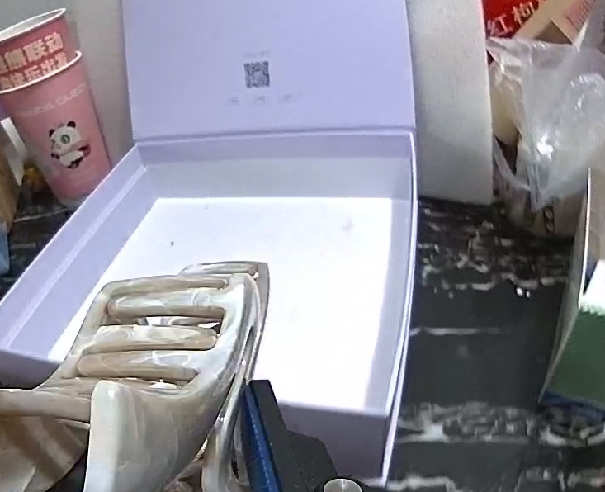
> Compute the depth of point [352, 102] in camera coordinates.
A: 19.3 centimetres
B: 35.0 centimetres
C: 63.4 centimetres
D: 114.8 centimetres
B: 35.0 centimetres
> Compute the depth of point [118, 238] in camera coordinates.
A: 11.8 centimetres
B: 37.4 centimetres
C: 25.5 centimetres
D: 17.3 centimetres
B: 37.4 centimetres
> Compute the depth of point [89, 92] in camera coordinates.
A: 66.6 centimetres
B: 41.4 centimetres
B: 41.4 centimetres
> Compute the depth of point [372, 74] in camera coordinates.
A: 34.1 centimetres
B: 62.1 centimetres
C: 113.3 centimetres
A: 34.1 centimetres
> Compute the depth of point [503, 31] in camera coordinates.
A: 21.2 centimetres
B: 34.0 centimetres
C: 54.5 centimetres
B: 34.0 centimetres
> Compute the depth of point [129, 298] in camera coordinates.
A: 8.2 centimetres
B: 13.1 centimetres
B: 13.1 centimetres
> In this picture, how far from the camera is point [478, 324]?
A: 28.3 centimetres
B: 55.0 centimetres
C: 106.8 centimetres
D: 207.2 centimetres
A: 28.3 centimetres
